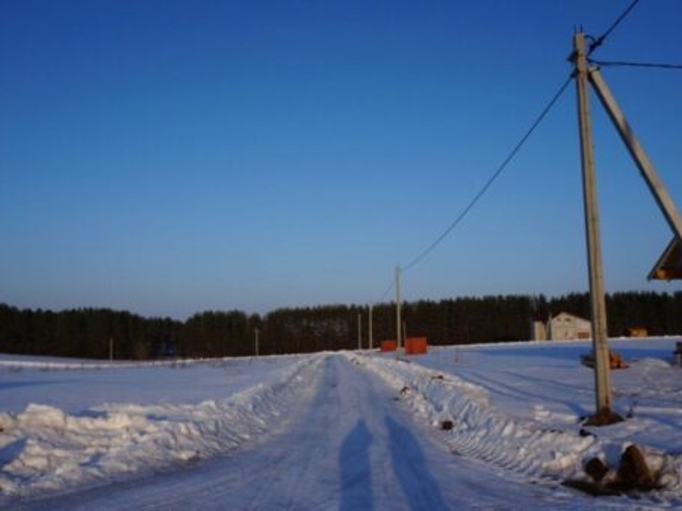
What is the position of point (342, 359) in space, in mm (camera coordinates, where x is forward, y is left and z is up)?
(62732, -115, -9982)

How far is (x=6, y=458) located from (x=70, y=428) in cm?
212

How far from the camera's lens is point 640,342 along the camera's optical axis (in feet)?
202

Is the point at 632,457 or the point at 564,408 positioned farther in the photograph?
the point at 564,408

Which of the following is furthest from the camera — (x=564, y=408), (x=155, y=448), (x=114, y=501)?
(x=564, y=408)

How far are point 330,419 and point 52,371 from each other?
99.9 ft

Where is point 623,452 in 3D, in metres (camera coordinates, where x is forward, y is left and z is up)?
(7.79, -3.32, -2.32)

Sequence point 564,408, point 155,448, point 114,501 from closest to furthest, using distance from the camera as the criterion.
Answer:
point 114,501 < point 155,448 < point 564,408

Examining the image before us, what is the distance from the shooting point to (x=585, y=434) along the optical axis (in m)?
9.45

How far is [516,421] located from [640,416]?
6.70 feet

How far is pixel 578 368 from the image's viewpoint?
27.4m

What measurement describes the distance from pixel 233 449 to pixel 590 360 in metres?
20.8

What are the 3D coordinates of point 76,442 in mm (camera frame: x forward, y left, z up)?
(9696, 4000, -2823)

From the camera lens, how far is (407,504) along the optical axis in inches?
263

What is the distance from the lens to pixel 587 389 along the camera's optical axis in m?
17.8

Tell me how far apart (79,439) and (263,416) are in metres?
5.90

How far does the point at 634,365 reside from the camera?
27349 millimetres

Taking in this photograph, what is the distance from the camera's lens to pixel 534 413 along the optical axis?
12.7m

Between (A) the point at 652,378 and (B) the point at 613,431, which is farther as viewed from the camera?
(A) the point at 652,378

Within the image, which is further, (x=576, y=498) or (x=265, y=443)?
(x=265, y=443)

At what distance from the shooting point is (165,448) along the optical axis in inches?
393

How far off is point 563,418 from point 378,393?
9.92 metres

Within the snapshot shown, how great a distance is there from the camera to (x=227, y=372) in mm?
35607
